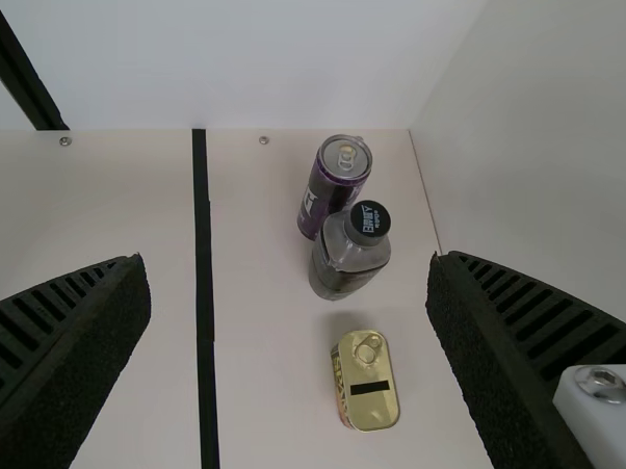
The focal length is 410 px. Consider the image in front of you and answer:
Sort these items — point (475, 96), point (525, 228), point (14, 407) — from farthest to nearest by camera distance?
point (475, 96)
point (525, 228)
point (14, 407)

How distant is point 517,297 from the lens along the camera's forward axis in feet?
0.27

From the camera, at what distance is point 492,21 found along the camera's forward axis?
0.43 m

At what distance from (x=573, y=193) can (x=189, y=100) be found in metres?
0.44

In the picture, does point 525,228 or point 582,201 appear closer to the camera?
point 582,201

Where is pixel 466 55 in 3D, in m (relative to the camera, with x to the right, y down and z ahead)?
(0.181, -0.212, 0.480)

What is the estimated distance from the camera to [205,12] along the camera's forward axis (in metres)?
0.41

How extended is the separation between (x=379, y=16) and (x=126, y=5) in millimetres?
257

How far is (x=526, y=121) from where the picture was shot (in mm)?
395

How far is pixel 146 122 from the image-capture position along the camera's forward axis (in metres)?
0.55

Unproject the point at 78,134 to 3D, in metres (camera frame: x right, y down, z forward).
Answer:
(-0.308, -0.131, 0.537)

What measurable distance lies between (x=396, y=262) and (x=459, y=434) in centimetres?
21.5

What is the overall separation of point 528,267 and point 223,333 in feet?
1.09

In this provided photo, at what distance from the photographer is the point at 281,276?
0.51 m

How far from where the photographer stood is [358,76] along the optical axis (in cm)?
52.0

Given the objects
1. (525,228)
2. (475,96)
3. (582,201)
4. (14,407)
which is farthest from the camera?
(475,96)

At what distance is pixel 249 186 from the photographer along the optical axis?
1.798ft

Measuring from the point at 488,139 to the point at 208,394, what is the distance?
1.358ft

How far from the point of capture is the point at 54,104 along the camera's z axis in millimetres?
497

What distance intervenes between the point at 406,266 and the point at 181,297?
284 millimetres

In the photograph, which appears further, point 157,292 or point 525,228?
point 157,292

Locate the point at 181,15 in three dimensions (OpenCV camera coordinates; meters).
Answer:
(-0.133, -0.221, 0.412)

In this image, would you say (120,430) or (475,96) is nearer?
(120,430)
